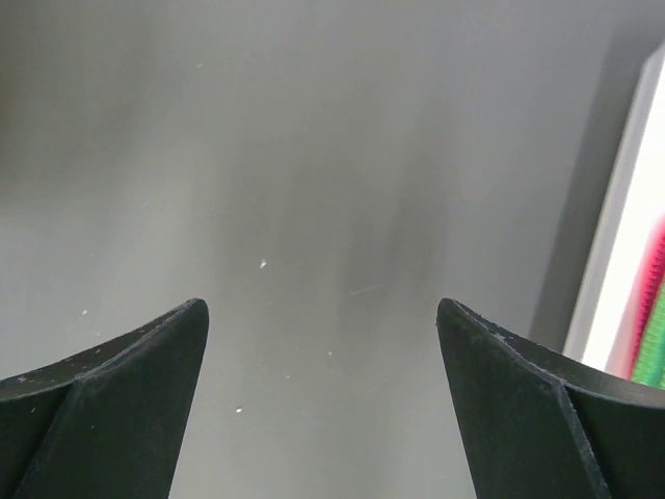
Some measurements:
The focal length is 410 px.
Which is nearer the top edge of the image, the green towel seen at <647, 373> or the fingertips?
the fingertips
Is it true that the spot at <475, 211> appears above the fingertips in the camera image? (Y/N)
Y
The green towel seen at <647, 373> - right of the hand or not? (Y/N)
Y
